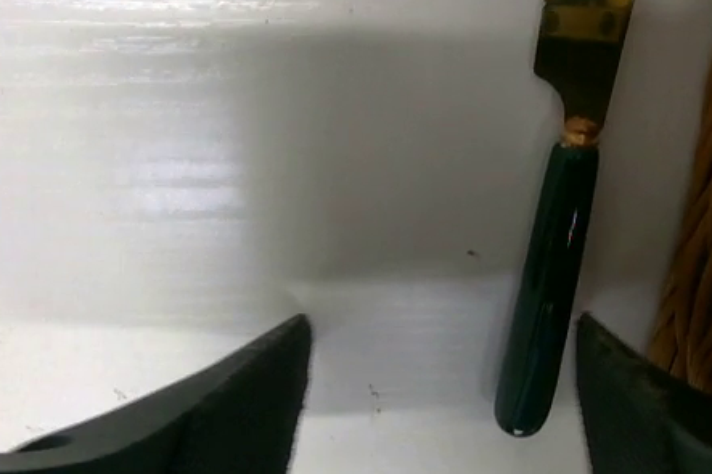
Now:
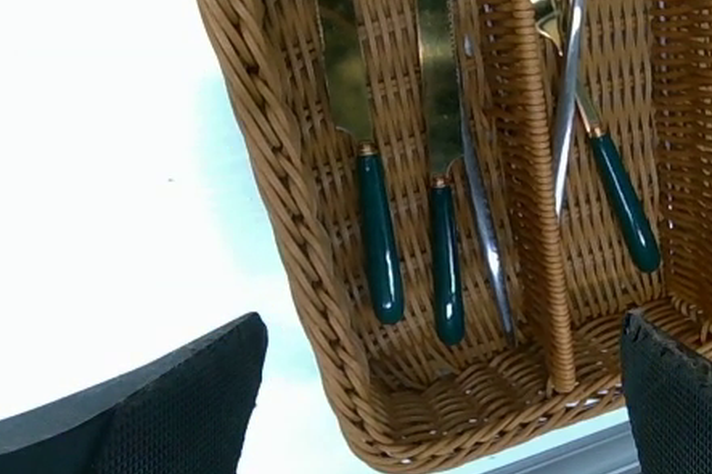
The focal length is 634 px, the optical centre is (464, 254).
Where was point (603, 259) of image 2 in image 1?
out of view
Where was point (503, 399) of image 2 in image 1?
out of view
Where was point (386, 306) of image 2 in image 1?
out of view
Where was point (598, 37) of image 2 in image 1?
out of view
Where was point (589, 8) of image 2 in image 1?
out of view
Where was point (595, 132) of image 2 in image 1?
out of view
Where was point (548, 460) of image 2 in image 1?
out of view
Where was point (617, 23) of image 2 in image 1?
out of view
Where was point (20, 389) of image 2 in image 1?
out of view
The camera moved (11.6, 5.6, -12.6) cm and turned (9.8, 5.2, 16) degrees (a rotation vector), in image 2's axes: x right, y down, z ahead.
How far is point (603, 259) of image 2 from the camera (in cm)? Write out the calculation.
In image 1: out of view, so can't triangulate
Depth by eye ~ 33.4 cm
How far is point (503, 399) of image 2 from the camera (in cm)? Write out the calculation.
In image 1: out of view, so can't triangulate
Depth by eye ~ 30.2 cm
